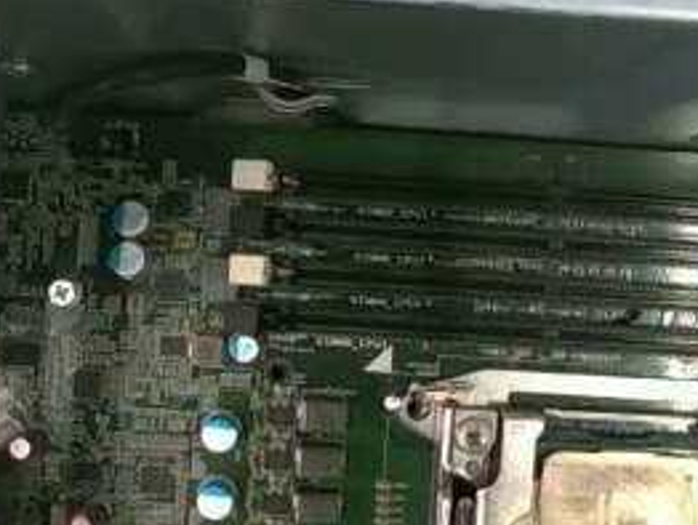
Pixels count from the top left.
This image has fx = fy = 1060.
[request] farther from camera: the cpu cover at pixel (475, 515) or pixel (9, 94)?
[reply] cpu cover at pixel (475, 515)
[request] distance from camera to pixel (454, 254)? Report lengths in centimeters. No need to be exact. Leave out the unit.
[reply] 24
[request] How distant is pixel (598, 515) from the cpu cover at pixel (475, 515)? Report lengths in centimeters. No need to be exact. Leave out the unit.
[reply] 3
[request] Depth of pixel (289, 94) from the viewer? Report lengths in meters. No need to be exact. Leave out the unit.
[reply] 0.22
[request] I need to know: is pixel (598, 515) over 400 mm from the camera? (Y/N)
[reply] N
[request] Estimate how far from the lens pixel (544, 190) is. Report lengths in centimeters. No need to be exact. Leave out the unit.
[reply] 24
